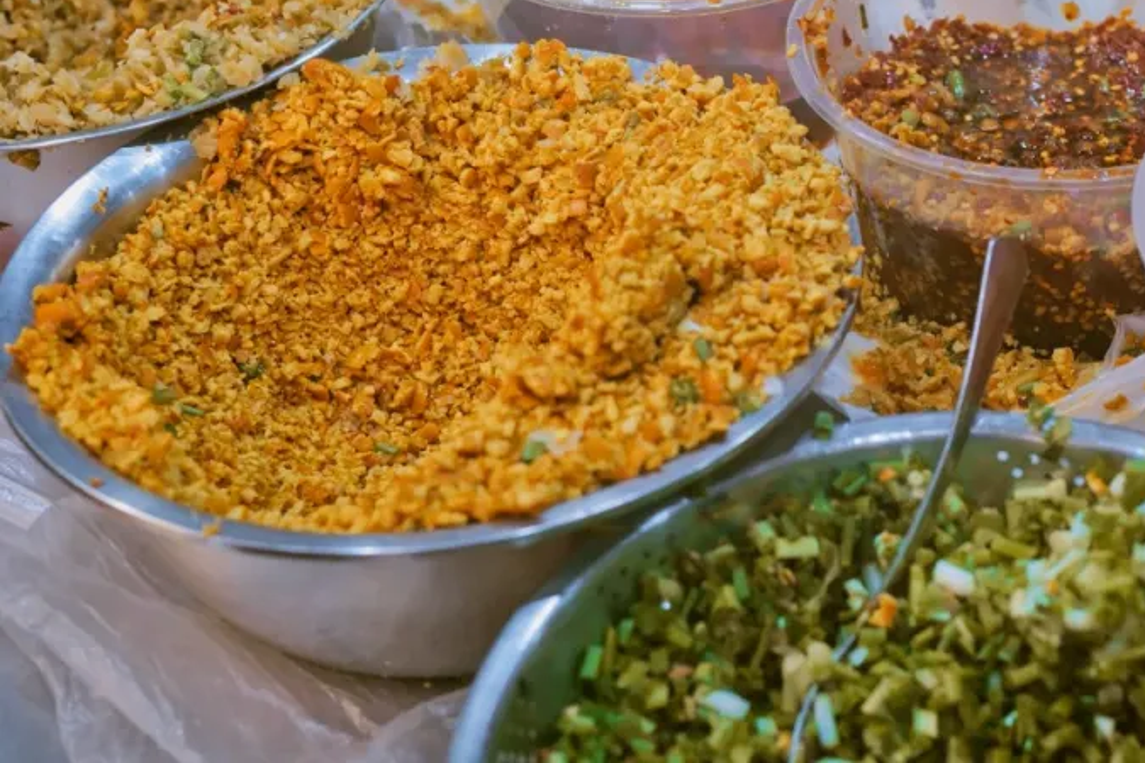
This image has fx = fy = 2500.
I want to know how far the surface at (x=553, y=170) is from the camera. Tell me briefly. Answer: About 68.4 cm from the camera.
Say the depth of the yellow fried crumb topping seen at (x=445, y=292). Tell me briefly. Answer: Estimated at 68.3 cm.
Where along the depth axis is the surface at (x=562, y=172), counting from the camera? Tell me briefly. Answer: Around 68.2 cm.
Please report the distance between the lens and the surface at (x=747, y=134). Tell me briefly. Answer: About 67.8 cm.
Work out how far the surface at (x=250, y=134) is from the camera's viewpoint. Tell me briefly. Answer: Roughly 69.2 cm from the viewpoint.
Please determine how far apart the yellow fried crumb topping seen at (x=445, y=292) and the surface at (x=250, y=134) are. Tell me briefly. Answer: Somewhere around 7.1 cm.
